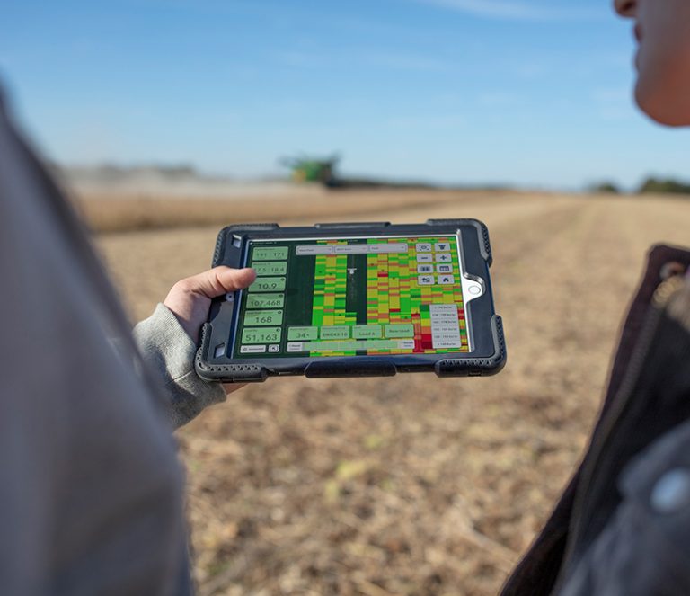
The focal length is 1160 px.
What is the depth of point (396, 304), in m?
1.072
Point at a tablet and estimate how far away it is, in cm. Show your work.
Position in the image: (355, 303)
Edges: (209, 314), (490, 295)
Span in pixels = √((490 − 209)² + (314 − 295)²) = 282 px
Actual span ≈ 26.2 cm
Depth = focal length × actual span / span in pixels = 1160 × 26.2 / 282 = 107.8 cm
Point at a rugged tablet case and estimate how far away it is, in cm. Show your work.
Position in the image: (357, 365)
Edges: (208, 319), (491, 306)
Span in pixels = √((491 − 208)² + (319 − 306)²) = 283 px
Actual span ≈ 25.8 cm
Depth = focal length × actual span / span in pixels = 1160 × 25.8 / 283 = 105.8 cm
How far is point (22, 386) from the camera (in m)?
0.596
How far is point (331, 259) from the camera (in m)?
1.111
